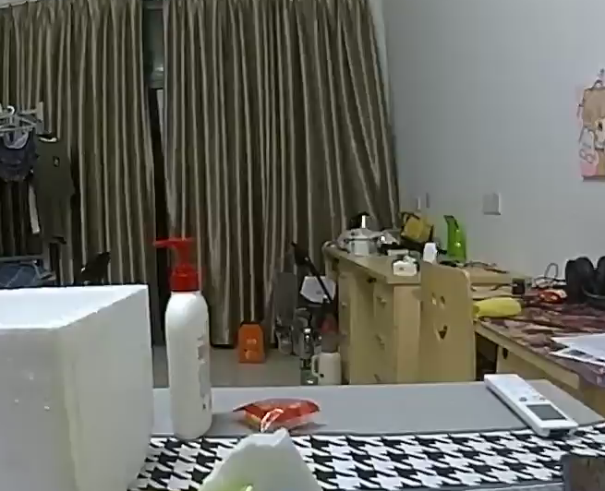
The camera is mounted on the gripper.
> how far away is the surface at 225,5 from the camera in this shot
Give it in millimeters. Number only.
3942
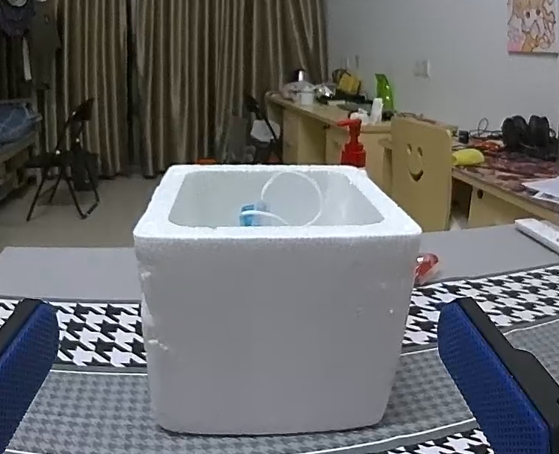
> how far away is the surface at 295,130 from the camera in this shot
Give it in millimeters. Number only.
2901
